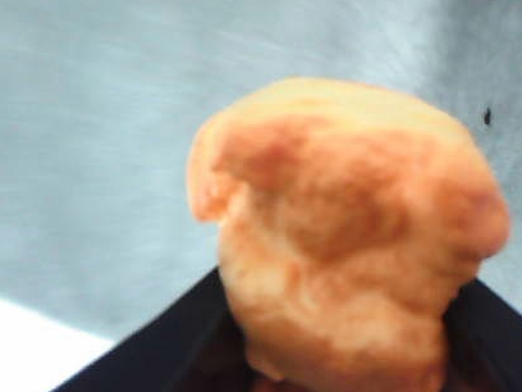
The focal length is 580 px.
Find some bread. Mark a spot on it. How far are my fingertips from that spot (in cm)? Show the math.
Where the fingertips would meet: pixel (339, 250), depth ≈ 12.3 cm
Bread: pixel (348, 255), depth ≈ 7.9 cm
Forward = object depth - fingertip depth = 7.9 - 12.3 = -4.4 cm
Right of the fingertips ≈ 0.1 cm
Down from the fingertips ≈ -1.0 cm
Total distance = √(forward² + right² + down²) = √((-4.4)² + 0.1² + (-1.0)²) = 4.5 cm
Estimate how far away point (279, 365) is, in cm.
8.0
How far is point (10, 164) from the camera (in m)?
0.247
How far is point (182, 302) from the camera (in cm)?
9.1
